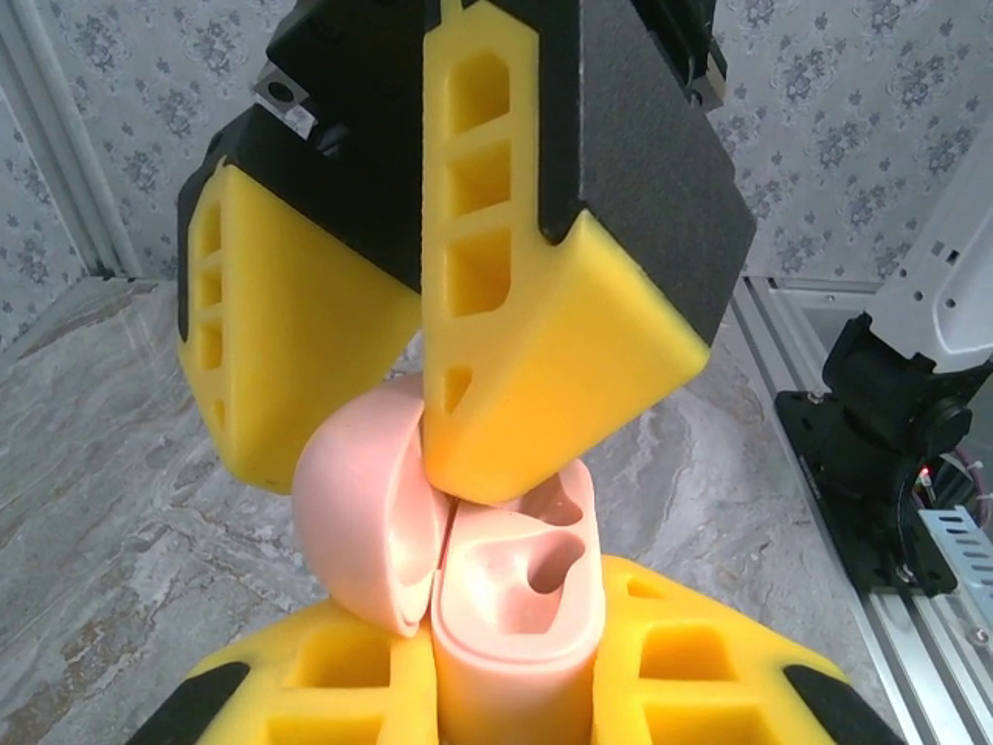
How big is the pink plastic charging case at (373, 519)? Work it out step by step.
Actual size ≈ 2.8 cm
Endpoints: (347, 404), (399, 634)
Size in pixels = √((399 − 347)² + (634 − 404)²) = 236 px
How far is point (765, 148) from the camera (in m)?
0.64
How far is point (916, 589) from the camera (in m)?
0.42
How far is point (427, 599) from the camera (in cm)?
6.9
